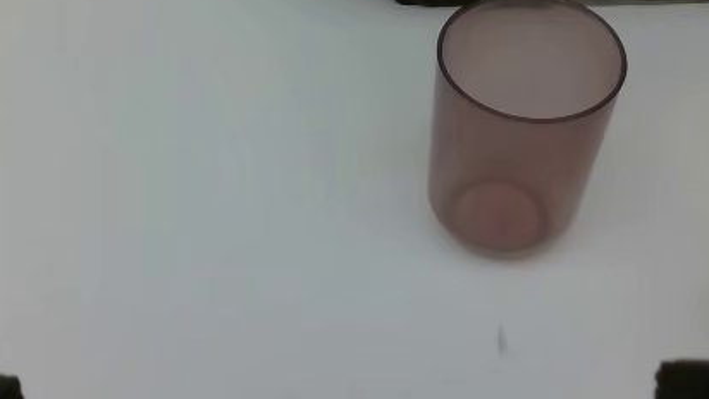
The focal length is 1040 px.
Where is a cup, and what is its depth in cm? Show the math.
Pixel: (520, 124)
Endpoints: (432, 121), (605, 131)
Size in pixels = √((605 − 432)² + (131 − 121)²) = 173 px
Real size ≈ 6.6 cm
Distance = focal length × real size / size in pixels = 1040 × 6.6 / 173 = 39.7 cm
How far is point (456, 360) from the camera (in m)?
0.408
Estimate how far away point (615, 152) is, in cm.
47.6
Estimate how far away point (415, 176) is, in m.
0.467
